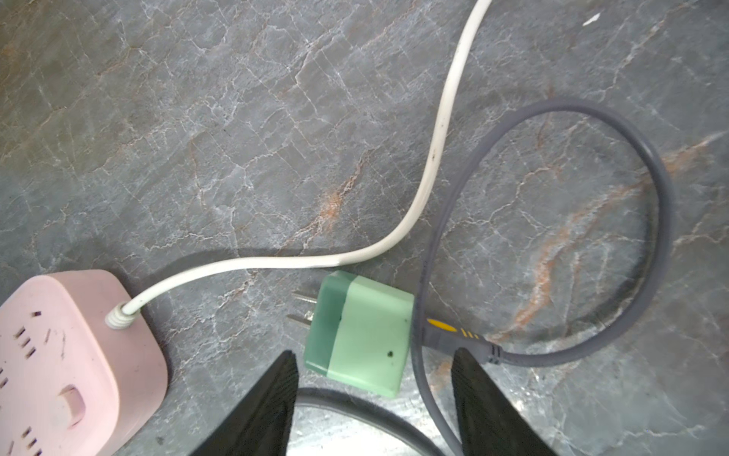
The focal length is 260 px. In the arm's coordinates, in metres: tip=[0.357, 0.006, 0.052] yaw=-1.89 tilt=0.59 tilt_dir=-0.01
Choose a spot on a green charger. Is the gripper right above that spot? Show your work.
Green charger: at (367, 332)
Spot straight below the gripper: (377, 354)
Gap right in the image ~ -0.005 m
Gap up in the image ~ 0.008 m
Image right, in the arm's axes = (cos(yaw), sin(yaw)) = (cos(-1.89), sin(-1.89)) = (-0.314, -0.949)
Image up, in the arm's axes = (-sin(yaw), cos(yaw)) = (0.949, -0.314)
Move = gap right * image right + gap up * image up = -0.005 * (-0.314, -0.949) + 0.008 * (0.949, -0.314) = (0.009, 0.002) m
Target = tip + move = (0.357, 0.006) + (0.009, 0.002) = (0.366, 0.008) m
Length of the move = sqrt(0.009**2 + 0.002**2) = 0.009 m
Lined up (within 0.02 m)? 0.009 < 0.02, so yes
